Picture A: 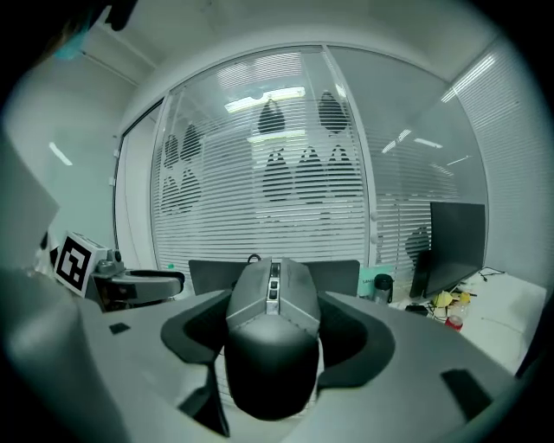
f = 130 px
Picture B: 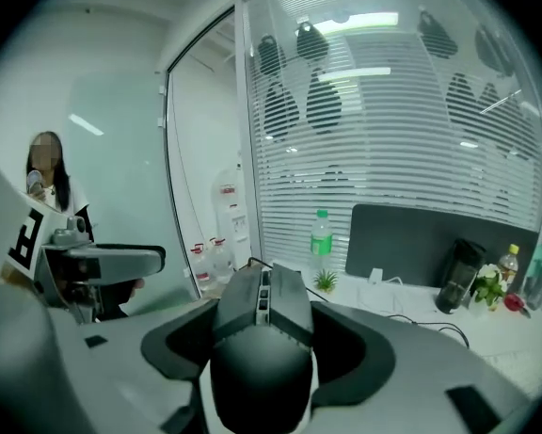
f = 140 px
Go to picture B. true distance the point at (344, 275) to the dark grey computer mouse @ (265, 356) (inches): 18
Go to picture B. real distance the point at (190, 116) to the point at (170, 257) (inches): 59
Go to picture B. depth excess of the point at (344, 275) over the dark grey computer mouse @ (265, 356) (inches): 15
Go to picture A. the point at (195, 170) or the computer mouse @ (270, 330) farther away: point at (195, 170)
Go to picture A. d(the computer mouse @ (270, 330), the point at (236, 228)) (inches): 22
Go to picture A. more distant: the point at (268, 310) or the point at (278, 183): point at (278, 183)
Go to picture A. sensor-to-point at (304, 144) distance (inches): 21
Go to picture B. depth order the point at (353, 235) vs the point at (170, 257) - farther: point at (170, 257)
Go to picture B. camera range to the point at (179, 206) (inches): 51
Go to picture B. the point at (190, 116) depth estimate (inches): 51
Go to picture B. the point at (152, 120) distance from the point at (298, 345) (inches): 60
